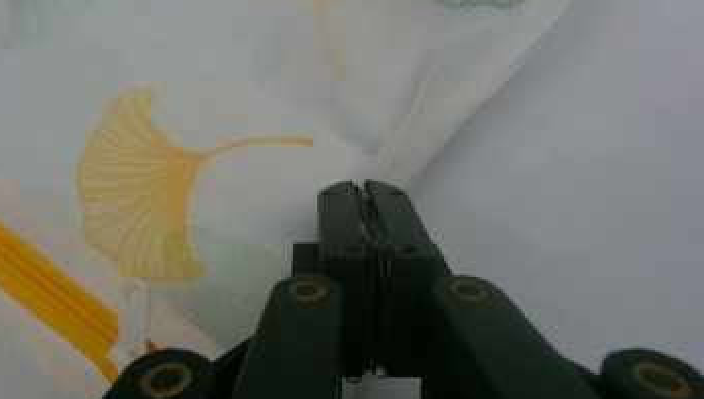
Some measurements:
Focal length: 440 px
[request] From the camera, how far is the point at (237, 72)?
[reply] The camera sees the point at (237, 72) at a depth of 16.2 centimetres.
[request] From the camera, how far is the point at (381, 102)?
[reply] The camera sees the point at (381, 102) at a depth of 14.8 centimetres.
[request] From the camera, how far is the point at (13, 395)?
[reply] The camera sees the point at (13, 395) at a depth of 9.9 centimetres.
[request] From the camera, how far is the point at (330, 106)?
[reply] The camera sees the point at (330, 106) at a depth of 15.2 centimetres.
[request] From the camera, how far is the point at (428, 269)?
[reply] The camera sees the point at (428, 269) at a depth of 8.0 centimetres.
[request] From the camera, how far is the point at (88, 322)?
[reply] The camera sees the point at (88, 322) at a depth of 11.2 centimetres.
